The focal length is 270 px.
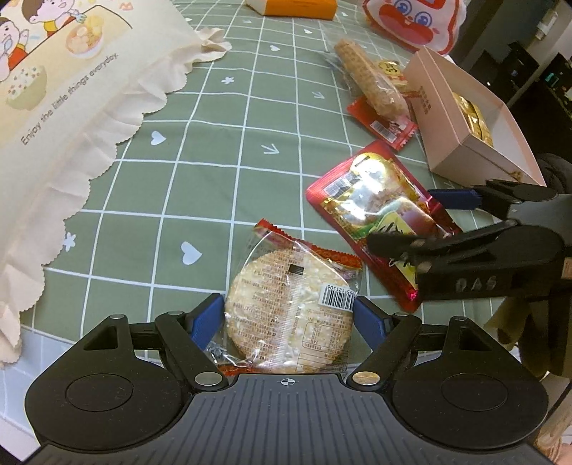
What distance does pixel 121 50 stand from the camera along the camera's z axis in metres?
0.168

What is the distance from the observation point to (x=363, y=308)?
0.399 feet

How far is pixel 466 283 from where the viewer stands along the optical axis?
0.105 metres

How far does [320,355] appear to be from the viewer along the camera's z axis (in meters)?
0.130

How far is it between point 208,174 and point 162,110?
0.093 m

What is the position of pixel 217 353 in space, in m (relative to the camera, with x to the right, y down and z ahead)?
(-0.038, 0.064, 0.133)

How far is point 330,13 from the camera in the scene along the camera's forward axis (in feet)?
1.240

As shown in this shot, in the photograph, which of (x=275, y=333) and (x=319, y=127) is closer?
(x=275, y=333)

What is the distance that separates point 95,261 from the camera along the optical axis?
0.492 feet

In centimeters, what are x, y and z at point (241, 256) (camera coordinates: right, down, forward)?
(-3.0, 1.4, 17.5)

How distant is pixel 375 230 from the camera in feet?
0.626

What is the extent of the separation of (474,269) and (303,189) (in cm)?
13.9

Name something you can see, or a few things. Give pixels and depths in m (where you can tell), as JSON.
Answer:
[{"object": "green checked tablecloth", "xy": [215, 150], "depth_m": 0.204}, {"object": "long wafer roll", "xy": [368, 77], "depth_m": 0.243}, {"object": "red packet", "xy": [383, 123], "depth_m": 0.259}, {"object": "pale pink open box", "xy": [444, 113], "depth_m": 0.225}, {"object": "cream cloth bag", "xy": [61, 89]}, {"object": "clear wrapper", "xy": [290, 308]}]

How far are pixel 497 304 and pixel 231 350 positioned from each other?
0.852 feet

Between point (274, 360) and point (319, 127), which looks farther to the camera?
point (319, 127)

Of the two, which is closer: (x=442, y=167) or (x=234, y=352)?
(x=234, y=352)

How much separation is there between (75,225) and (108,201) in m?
0.033

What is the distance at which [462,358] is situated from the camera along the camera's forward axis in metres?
0.060
